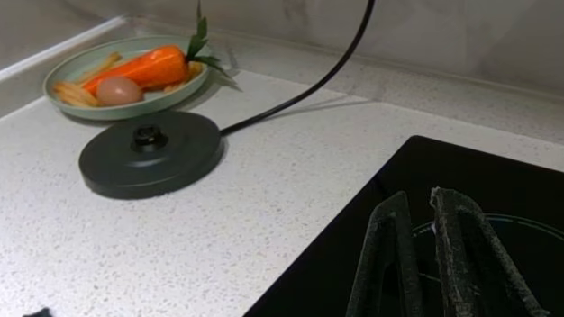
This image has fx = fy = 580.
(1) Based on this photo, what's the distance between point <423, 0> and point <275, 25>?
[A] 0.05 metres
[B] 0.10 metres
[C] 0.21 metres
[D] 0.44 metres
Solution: C
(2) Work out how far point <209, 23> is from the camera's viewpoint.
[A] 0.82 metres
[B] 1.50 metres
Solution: A
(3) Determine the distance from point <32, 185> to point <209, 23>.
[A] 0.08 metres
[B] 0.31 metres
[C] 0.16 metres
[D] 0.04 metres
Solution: B
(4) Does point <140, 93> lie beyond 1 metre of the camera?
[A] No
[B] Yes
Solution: A
